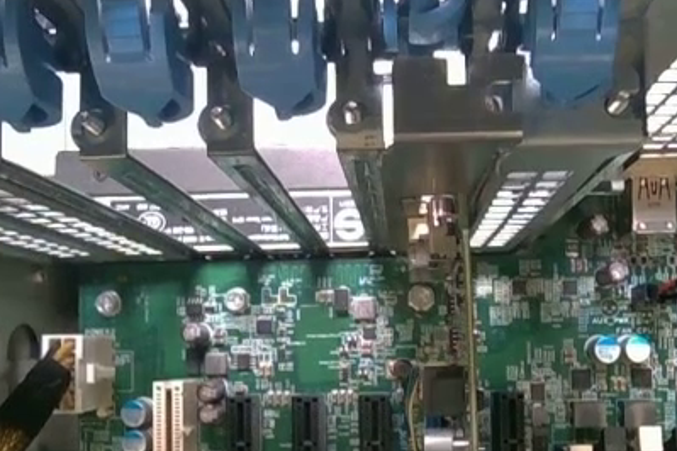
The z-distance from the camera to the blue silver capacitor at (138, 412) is 207mm.
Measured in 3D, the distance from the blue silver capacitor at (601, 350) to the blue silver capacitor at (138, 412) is 143mm.
